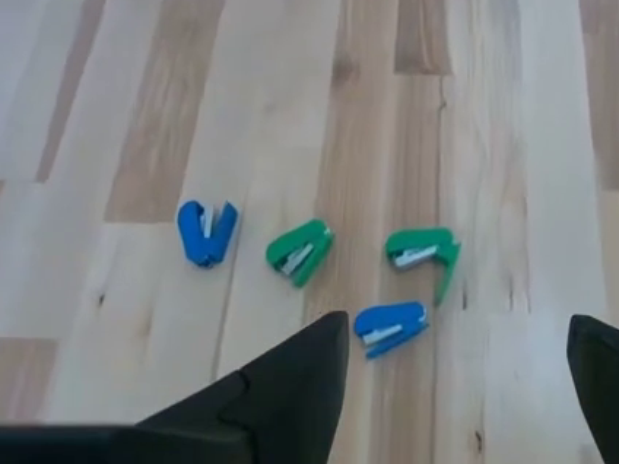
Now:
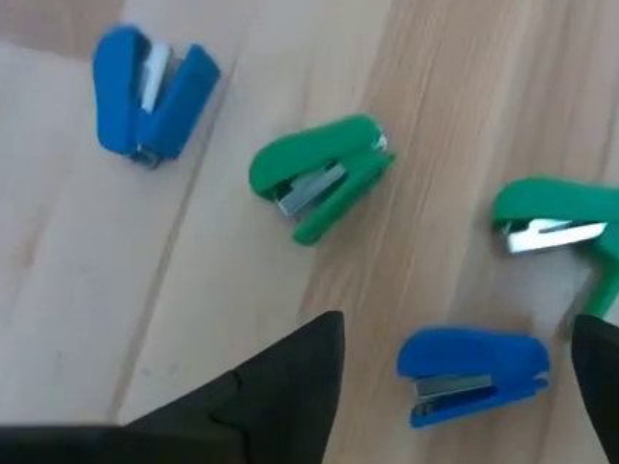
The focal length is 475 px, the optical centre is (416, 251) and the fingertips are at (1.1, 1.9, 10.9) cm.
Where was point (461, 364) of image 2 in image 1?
[385, 322]
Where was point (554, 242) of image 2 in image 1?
[416, 258]
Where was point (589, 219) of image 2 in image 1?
[429, 244]
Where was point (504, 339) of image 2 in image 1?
[404, 306]
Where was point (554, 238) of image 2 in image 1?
[416, 256]
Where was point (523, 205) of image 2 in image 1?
[398, 243]
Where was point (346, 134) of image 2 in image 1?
[310, 229]
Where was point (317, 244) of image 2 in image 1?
[304, 286]
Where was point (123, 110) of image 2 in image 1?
[196, 240]
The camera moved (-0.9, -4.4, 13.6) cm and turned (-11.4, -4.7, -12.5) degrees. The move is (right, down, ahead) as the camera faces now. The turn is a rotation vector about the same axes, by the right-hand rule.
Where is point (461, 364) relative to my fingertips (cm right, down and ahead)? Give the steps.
Same point in image 1: (385, 322)
Lens distortion: small
Corrected for the turn = (385, 322) rotated by (11.4, 4.7, 12.5) degrees = (420, 224)
Parallax in y = 224 - 364 = -140 px
Pixels from centre = 224 - 251 = -27 px
Depth = (focal length * move down - pixels from centre * move ahead) / parallax = (475 * (-4.4) - (-27) * 13.6) / (-140) = (-2090 - (-367.2)) / (-140) = -1722.8 / (-140) = 12.3 cm
Right of the camera = (x - centre x) * depth / focal length = (461 - 416) * 12.3 / 475 = 1.2 cm
Down from the camera = (y - centre y) * depth / focal length = (364 - 251) * 12.3 / 475 = 2.9 cm
From the fingertips = (right, down, depth) - fingertips = (1.2, 2.9, 12.3) - (1.1, 1.9, 10.9) = (0.1, 1.0, 1.4) cm
Between the fingers? maybe
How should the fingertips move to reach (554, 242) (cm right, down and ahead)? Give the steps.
Same point in image 1: (416, 258)
Lens distortion: small
Corrected for the turn = (416, 258) rotated by (11.4, 4.7, 12.5) degrees = (464, 167)
Parallax in x = 464 - 554 = -90 px
Pixels from centre = 464 - 416 = 48 px
Depth = (focal length * move right - pixels from centre * move ahead) / parallax = (475 * (-0.9) - 48 * 13.6) / (-90) = (-427.5 - 652.8) / (-90) = -1080.3 / (-90) = 12.0 cm
Right of the camera = (x - centre x) * depth / focal length = (554 - 416) * 12.0 / 475 = 3.5 cm
Down from the camera = (y - centre y) * depth / focal length = (242 - 251) * 12.0 / 475 = -0.2 cm
From the fingertips = (right, down, depth) - fingertips = (3.5, -0.2, 12.0) - (1.1, 1.9, 10.9) = (2.4, -2.1, 1.1) cm
Between the fingers? no
